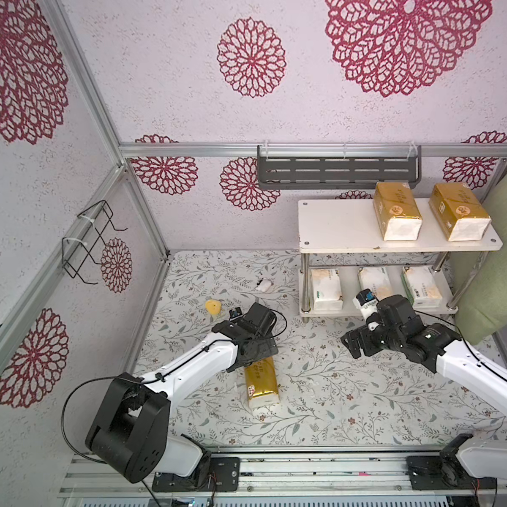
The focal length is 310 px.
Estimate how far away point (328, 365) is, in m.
0.942
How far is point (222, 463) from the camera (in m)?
0.769
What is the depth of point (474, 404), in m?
0.867
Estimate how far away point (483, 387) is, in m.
0.499
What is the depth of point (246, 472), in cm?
76.4
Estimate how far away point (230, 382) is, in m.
0.906
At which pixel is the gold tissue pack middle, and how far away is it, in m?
(398, 212), 0.727 m
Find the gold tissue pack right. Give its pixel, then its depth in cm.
(461, 216), 72.1 cm
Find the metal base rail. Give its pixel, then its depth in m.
(361, 476), 0.765 m
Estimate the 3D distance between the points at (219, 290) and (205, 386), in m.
0.349
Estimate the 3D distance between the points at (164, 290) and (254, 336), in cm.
62.2
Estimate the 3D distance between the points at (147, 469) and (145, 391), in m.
0.109
